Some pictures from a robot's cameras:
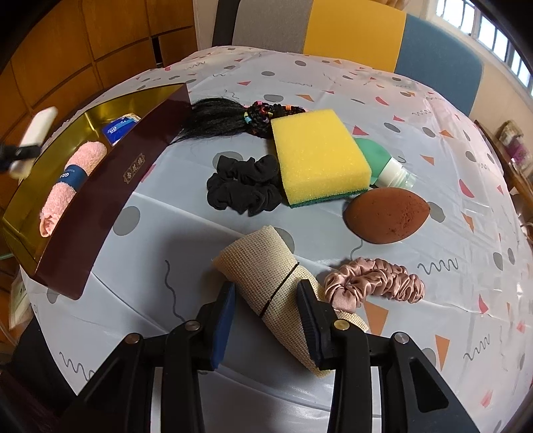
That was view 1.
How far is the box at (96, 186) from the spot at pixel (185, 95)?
roughly 6.5 inches

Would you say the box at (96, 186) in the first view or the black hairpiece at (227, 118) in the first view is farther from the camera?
the black hairpiece

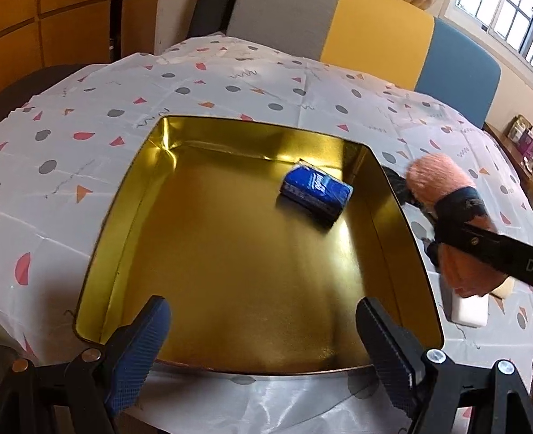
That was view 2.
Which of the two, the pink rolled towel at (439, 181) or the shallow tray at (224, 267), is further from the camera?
the shallow tray

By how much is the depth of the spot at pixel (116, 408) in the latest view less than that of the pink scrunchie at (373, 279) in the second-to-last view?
2.5 inches

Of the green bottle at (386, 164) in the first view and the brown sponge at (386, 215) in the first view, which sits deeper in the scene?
the green bottle

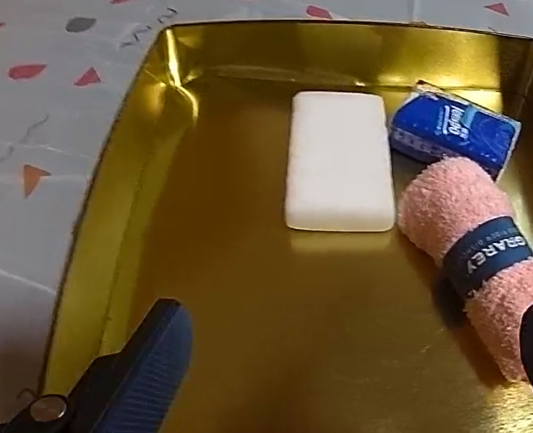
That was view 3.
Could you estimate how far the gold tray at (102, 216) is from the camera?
roughly 9.9 inches

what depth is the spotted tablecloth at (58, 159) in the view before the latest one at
roughly 11.7 inches

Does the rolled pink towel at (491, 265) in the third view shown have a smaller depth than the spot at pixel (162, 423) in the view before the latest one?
nope

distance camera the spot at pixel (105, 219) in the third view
roughly 10.0 inches

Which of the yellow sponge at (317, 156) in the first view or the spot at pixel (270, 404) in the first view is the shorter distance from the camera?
the spot at pixel (270, 404) in the first view

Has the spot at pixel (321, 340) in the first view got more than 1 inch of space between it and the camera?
yep

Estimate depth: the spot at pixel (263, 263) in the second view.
roughly 10.2 inches

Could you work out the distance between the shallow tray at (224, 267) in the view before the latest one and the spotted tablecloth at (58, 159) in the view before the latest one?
roughly 11.2 inches

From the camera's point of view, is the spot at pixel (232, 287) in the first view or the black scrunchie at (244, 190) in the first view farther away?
the black scrunchie at (244, 190) in the first view

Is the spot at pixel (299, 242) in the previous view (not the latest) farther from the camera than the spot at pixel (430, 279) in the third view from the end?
yep

